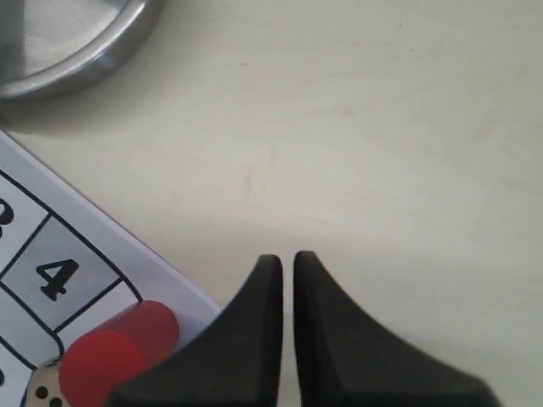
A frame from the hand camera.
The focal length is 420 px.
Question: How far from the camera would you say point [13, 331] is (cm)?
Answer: around 21.5 cm

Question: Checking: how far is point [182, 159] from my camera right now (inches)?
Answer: around 8.7 in

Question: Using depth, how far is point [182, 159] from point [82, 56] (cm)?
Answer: around 6.8 cm

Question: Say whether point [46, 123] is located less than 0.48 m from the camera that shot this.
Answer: yes

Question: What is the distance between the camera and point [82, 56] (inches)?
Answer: around 7.1 in

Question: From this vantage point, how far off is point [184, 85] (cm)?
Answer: around 22.5 cm

